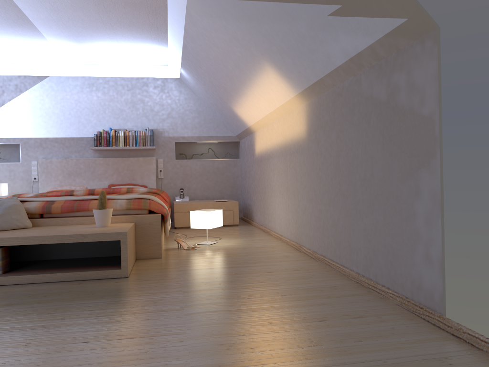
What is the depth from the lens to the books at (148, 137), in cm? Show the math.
Edges: (148, 128), (148, 146)
Real size across the view ≈ 27.3 cm
Size in pixels = 146 - 128 = 18 px
Focal length ≈ 420 px
Depth = focal length · real size / size in pixels = 420 · 27.3 / 18 = 637.0 cm
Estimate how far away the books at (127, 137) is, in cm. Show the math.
Edges: (125, 129), (126, 146)
Real size across the view ≈ 26.1 cm
Size in pixels = √((126 - 125)² + (146 - 129)²) = 17 px
Depth = focal length · real size / size in pixels = 420 · 26.1 / 17 = 644.8 cm
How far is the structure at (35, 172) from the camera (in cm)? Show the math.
Edges: (34, 161), (35, 181)
Real size across the view ≈ 29.6 cm
Size in pixels = √((35 - 34)² + (181 - 161)²) = 20 px
Depth = focal length · real size / size in pixels = 420 · 29.6 / 20 = 621.6 cm
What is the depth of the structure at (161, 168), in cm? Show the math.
Edges: (160, 158), (160, 178)
Real size across the view ≈ 30.0 cm
Size in pixels = 178 - 158 = 20 px
Depth = focal length · real size / size in pixels = 420 · 30.0 / 20 = 630.0 cm
